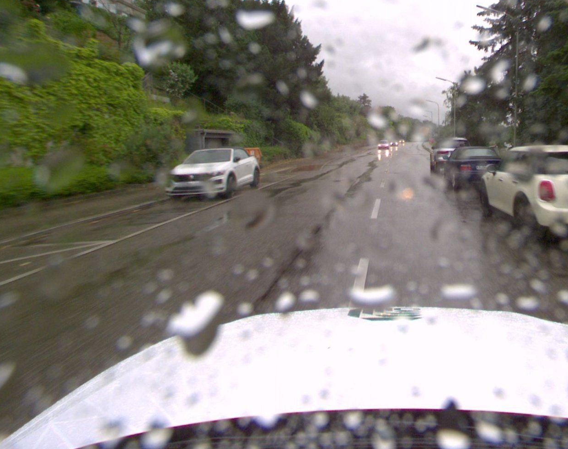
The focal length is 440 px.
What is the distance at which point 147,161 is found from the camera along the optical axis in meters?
17.4

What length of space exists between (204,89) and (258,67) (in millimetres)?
4448

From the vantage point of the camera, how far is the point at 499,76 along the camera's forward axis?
87.1ft

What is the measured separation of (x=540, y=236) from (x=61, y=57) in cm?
1546

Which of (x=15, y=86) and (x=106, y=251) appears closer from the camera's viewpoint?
(x=106, y=251)

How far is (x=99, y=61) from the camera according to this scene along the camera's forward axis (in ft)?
56.3

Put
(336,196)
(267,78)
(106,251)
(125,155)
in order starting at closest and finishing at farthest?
1. (106,251)
2. (336,196)
3. (125,155)
4. (267,78)

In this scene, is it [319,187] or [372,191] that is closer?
[372,191]

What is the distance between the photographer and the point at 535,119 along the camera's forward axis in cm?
1605

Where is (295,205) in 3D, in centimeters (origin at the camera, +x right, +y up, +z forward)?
(36, 45, 1097)

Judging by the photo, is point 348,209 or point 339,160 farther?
point 339,160

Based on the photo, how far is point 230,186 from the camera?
13.2 metres

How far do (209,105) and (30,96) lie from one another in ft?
77.0

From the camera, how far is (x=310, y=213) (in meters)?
9.61

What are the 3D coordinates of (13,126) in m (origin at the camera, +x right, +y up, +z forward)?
(-7.30, 2.83, 13.95)

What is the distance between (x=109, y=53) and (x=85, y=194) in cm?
719

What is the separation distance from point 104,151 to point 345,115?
5304 cm

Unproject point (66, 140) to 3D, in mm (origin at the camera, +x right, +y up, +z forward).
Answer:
(-6738, 2781, 15720)

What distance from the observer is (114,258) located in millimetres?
6739

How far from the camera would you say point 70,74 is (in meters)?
15.6

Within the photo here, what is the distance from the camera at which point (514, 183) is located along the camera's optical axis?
21.1ft

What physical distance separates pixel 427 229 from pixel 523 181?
1.86 metres

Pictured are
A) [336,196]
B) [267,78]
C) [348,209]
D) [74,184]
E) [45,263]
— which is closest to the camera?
[45,263]
